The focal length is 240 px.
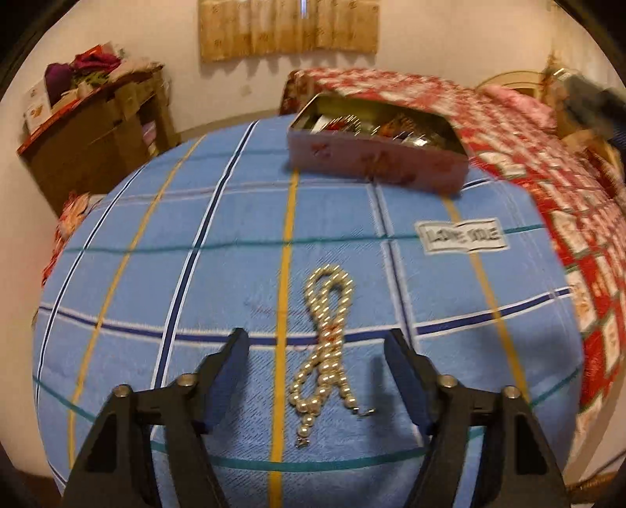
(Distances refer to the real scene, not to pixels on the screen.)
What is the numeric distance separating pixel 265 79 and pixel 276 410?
7.332 ft

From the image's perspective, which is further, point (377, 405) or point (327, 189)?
point (327, 189)

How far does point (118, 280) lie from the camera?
0.526 ft

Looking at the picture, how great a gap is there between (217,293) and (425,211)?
191mm

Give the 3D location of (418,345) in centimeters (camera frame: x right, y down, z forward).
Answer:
(6.4, 4.7, 13.4)

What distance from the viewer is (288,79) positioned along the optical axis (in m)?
0.992

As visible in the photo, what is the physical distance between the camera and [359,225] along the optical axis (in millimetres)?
195

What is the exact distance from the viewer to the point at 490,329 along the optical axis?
5.30 inches

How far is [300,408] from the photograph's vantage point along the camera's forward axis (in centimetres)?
11.1

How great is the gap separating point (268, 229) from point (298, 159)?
97 mm

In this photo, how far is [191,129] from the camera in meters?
1.651

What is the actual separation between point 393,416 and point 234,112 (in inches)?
89.80

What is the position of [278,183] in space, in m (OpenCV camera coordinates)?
(-0.037, -0.087, 0.232)

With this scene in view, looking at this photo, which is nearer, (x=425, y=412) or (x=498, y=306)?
(x=425, y=412)

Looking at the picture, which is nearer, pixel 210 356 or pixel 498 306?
pixel 210 356

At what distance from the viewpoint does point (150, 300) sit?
152 mm

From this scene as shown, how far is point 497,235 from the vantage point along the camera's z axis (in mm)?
182

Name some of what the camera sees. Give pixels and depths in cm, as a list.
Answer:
- blue checked cloth (196, 274): 16.7 cm
- pink tin (376, 164): 22.2 cm
